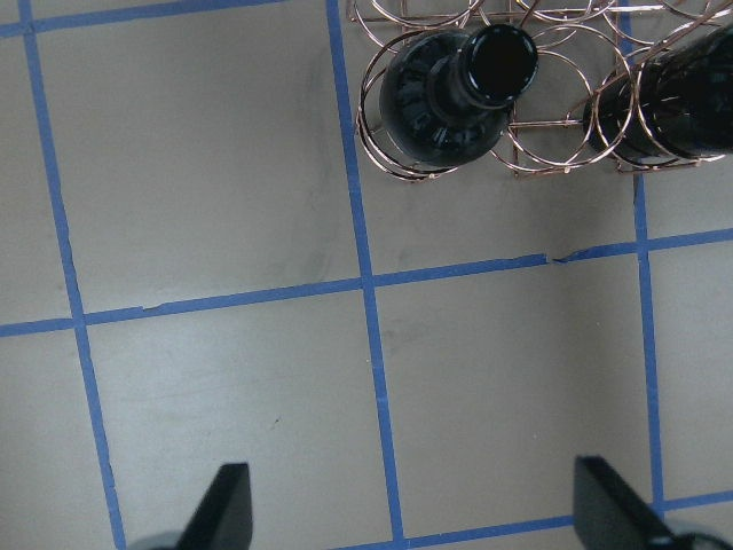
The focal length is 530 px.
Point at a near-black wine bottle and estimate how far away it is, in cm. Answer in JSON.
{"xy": [454, 83], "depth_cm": 20.7}
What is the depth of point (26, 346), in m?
0.45
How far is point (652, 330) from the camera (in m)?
0.46
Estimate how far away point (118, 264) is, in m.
0.44
